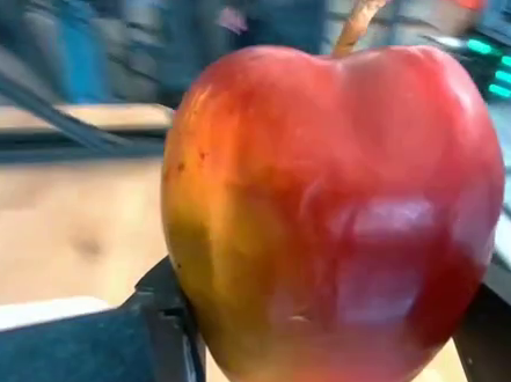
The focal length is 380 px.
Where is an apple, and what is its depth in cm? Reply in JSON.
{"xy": [329, 225], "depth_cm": 6.8}
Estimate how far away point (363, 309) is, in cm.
7.7
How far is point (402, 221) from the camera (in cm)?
6.9
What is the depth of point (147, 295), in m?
0.079
